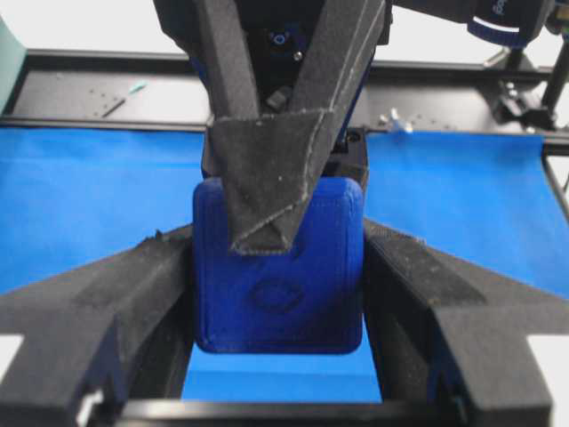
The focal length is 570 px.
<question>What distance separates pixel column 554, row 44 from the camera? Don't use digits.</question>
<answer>eighty-seven centimetres</answer>
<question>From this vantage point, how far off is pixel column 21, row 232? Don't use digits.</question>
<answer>fifty-eight centimetres</answer>
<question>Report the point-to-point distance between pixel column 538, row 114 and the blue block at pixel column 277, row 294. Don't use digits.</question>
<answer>seventy-one centimetres</answer>
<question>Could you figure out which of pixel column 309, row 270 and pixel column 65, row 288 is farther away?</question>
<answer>pixel column 309, row 270</answer>
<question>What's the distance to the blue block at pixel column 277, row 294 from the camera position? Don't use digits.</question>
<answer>fourteen centimetres</answer>
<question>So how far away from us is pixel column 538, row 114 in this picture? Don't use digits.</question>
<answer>seventy-four centimetres</answer>
